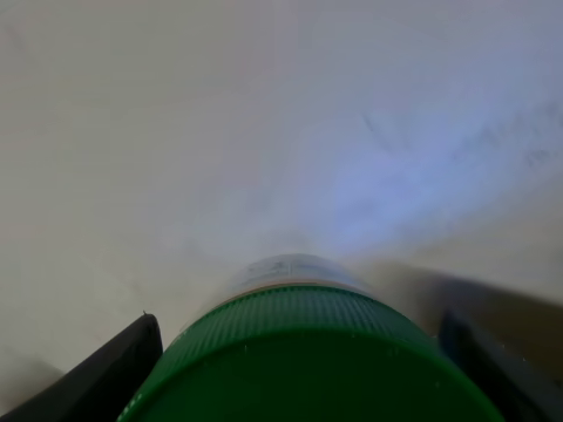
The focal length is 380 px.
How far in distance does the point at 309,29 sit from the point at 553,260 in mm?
123

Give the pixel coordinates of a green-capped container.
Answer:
(311, 352)

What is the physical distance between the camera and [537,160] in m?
0.125

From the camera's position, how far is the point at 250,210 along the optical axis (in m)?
0.181

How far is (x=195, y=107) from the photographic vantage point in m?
0.163

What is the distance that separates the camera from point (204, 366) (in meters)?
0.062

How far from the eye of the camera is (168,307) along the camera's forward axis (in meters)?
0.233

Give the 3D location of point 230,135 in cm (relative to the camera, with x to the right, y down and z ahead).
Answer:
(-2.2, -3.2, 16.4)

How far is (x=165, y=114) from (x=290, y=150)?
5.9cm

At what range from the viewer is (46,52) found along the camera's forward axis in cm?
17.8

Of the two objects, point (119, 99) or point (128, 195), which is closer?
point (119, 99)

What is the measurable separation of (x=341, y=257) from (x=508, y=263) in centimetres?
6.8

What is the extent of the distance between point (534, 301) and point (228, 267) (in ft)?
0.463

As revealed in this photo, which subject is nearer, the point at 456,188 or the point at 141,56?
the point at 456,188

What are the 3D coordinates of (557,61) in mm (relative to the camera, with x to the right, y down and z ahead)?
(83, -45, 110)

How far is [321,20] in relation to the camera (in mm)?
128

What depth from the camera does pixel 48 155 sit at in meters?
0.208

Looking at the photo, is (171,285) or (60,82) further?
(171,285)
